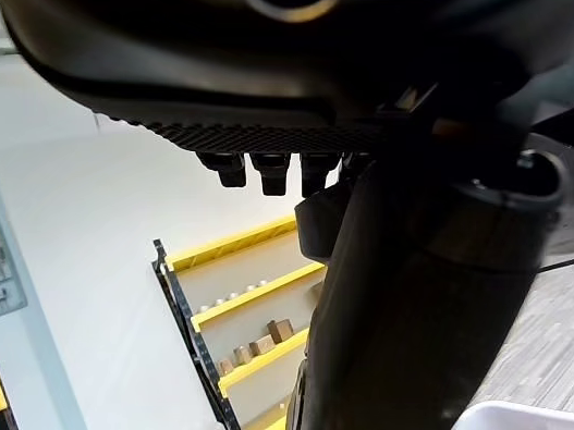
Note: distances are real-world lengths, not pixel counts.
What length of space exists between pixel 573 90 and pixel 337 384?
0.085 meters

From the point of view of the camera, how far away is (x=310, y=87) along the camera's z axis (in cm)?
6.3

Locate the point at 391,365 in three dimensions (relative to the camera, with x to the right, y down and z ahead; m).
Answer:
(0.024, 0.035, 0.075)

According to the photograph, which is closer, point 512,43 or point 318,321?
point 512,43

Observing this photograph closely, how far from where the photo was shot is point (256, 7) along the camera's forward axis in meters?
0.054

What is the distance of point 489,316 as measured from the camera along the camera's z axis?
2.63 inches

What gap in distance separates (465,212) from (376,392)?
4.9 centimetres

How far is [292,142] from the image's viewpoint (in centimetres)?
8.3

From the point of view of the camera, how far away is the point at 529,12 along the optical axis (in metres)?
0.047

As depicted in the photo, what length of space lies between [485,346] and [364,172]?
0.047m

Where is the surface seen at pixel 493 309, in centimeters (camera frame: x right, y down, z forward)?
(4.2, 1.9, 6.6)

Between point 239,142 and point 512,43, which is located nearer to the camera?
point 512,43

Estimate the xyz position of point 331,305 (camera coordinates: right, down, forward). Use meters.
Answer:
(0.012, 0.024, 0.087)

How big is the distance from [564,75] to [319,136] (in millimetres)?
49

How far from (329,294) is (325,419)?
1.39 inches

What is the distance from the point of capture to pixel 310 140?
82 mm

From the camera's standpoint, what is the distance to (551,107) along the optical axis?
0.064 meters

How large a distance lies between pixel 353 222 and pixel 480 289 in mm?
30

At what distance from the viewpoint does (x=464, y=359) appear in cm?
7.2

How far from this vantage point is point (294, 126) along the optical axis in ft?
0.238
